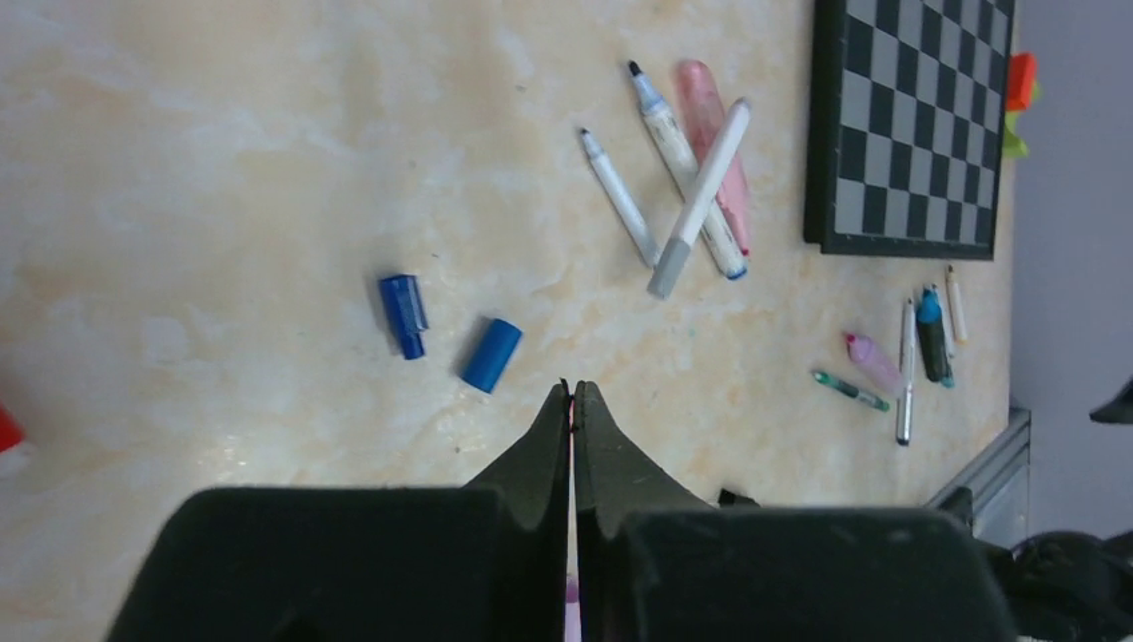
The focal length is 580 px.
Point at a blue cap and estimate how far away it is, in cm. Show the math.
Position in the image: (485, 367)
Edge pixels: (474, 387), (509, 323)
Apparent size = sqrt((509 - 474)^2 + (387 - 323)^2) = 73 px
Real size ≈ 3.1 cm
Distance from the camera = focal length * real size / apparent size = 580 * 3.1 / 73 = 24.6 cm
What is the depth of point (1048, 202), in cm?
67.1
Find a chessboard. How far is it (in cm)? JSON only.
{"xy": [910, 66], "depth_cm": 43.3}
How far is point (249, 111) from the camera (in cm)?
19.8
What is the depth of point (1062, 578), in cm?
46.4
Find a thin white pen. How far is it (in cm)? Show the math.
Position in the image: (600, 159)
Edge pixels: (582, 128), (656, 263)
Apparent size = sqrt((656 - 582)^2 + (263 - 128)^2) = 154 px
Real size ≈ 8.3 cm
Distance from the camera = focal length * real size / apparent size = 580 * 8.3 / 154 = 31.3 cm
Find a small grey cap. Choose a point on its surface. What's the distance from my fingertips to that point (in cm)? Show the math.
Where the fingertips would meet: pixel (576, 396), depth ≈ 14.9 cm
Small grey cap: pixel (671, 264), depth ≈ 30.3 cm
Forward = object depth - fingertip depth = 30.3 - 14.9 = 15.4 cm
Right of the fingertips ≈ 5.0 cm
Down from the fingertips ≈ -4.9 cm
Distance = sqrt(forward^2 + right^2 + down^2) = sqrt(15.4^2 + 5.0^2 + (-4.9)^2) = 16.9 cm
